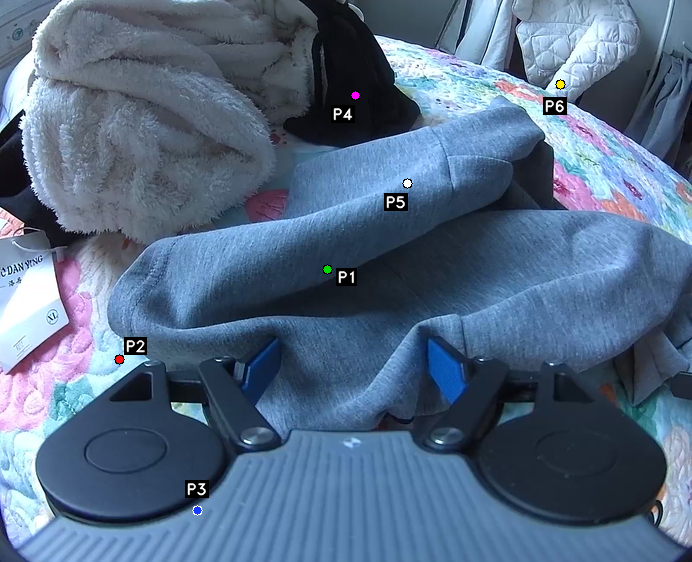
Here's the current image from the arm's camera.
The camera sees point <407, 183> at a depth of 17 cm.
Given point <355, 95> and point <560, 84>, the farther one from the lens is point <560, 84>.
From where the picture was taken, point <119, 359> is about 16 cm away.
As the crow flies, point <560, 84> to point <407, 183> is 104 cm.
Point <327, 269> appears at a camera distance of 16 cm.
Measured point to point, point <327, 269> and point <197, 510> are 13 cm apart.
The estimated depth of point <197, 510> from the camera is 4 cm.
